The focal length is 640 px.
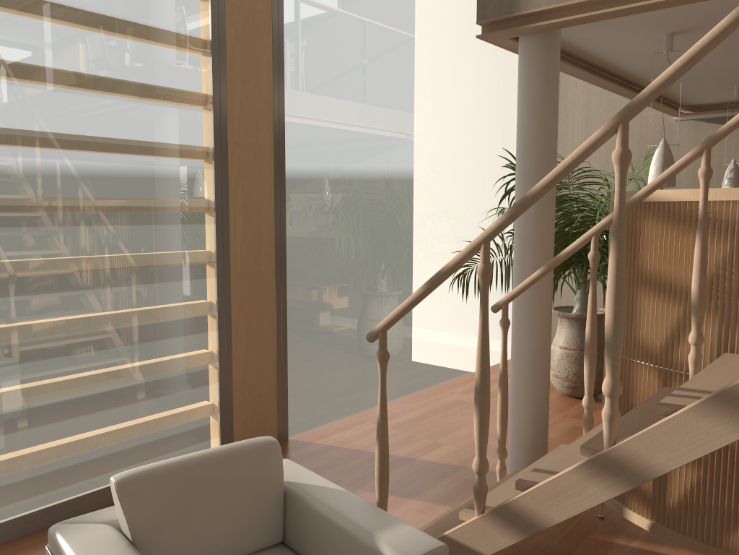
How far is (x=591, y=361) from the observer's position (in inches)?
110

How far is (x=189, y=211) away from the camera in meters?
3.65

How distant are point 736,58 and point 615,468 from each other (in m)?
3.23

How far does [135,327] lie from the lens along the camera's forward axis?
3.44 m

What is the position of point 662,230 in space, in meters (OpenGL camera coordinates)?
(1.28, 0.20, -2.80)

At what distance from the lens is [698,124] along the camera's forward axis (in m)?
5.69

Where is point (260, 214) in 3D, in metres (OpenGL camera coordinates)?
(-0.69, 0.40, -4.04)

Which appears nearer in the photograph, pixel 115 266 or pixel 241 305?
pixel 115 266

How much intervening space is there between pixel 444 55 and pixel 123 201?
3.26 meters

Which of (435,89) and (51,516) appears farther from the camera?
(435,89)

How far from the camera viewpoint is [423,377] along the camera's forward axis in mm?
5584

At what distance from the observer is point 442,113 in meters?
5.53

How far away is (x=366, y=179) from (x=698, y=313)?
281cm

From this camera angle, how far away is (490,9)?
10.2ft

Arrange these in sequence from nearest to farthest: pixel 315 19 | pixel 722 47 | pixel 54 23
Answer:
pixel 54 23
pixel 722 47
pixel 315 19

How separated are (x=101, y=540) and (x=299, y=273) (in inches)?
103

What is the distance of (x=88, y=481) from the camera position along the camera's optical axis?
3.29 metres

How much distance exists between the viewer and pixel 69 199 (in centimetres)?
312

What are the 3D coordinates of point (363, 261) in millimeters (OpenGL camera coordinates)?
(-47, 118, -4857)

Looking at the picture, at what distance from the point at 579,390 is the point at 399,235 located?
194cm

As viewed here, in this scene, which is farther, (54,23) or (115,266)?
(115,266)

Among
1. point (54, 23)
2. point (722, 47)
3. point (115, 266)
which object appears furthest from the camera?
point (722, 47)

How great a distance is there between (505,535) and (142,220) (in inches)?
95.7
